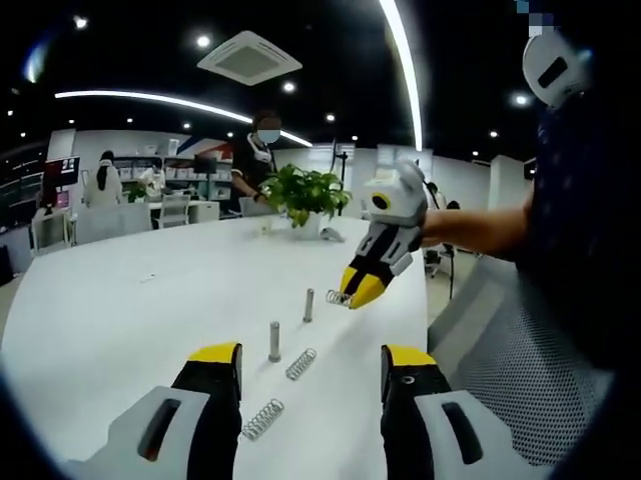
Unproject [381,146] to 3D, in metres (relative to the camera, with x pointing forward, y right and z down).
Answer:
(4.739, 1.602, -2.558)

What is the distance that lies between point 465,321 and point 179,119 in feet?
17.323

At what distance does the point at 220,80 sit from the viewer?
224.6 cm

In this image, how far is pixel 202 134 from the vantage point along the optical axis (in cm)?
395.6

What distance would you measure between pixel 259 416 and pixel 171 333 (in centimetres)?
19.3

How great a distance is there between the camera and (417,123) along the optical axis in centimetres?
275.1

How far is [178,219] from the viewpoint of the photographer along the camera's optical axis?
7.946 ft

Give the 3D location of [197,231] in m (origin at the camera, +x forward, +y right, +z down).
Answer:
(0.915, -0.579, -0.081)

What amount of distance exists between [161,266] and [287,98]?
152.45 inches

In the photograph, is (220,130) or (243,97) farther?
(220,130)

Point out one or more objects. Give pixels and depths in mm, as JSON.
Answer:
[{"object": "potted plant", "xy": [305, 191], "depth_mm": 856}]

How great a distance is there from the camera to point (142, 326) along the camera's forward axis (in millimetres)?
239

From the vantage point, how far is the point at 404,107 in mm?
2941

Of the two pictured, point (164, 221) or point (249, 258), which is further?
point (164, 221)

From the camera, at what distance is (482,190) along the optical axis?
3868mm

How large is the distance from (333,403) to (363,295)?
133mm

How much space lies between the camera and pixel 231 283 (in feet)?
1.478

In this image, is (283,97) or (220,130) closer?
(283,97)
